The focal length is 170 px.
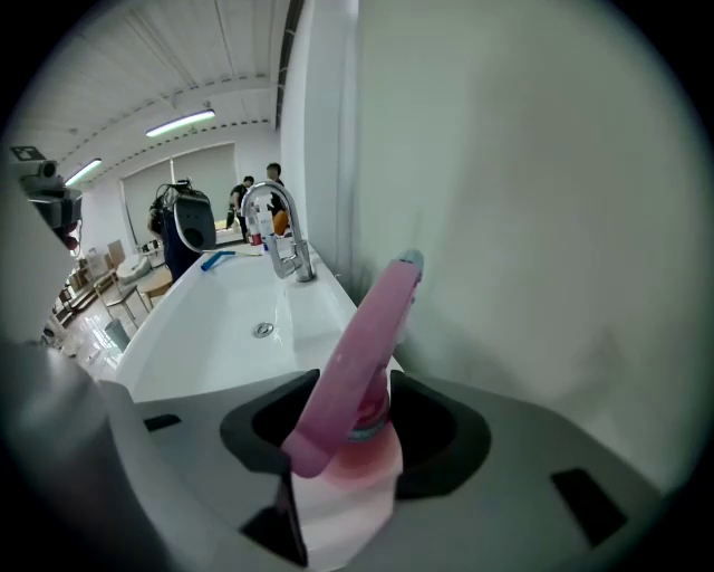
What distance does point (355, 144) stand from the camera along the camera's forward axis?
19.31 inches

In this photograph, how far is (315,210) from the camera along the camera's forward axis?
23.58 inches

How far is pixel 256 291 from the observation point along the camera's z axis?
19.80 inches

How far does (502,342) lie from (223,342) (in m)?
0.59

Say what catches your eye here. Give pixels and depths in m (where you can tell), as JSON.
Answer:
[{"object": "pink spray bottle", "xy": [364, 356]}, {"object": "drain", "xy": [263, 330], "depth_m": 0.380}, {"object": "wall", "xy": [536, 222]}, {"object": "chrome faucet", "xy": [302, 263], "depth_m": 0.399}, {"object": "white basin", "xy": [223, 336], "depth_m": 0.368}]

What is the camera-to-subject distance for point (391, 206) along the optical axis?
408 millimetres

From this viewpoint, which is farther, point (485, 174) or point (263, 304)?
point (263, 304)

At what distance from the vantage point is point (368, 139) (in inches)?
16.41

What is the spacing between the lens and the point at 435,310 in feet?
1.10

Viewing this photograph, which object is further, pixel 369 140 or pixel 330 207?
pixel 330 207

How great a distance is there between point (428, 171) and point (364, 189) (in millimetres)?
278

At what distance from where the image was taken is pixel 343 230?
0.67m

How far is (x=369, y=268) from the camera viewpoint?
0.58 metres

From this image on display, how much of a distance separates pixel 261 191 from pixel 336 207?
1.088 ft

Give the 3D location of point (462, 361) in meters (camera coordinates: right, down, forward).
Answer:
(0.206, 0.146, 0.282)

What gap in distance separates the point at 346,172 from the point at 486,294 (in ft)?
1.98

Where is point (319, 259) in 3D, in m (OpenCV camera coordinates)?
(-0.108, -0.079, 0.479)

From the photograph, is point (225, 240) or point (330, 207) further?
point (225, 240)
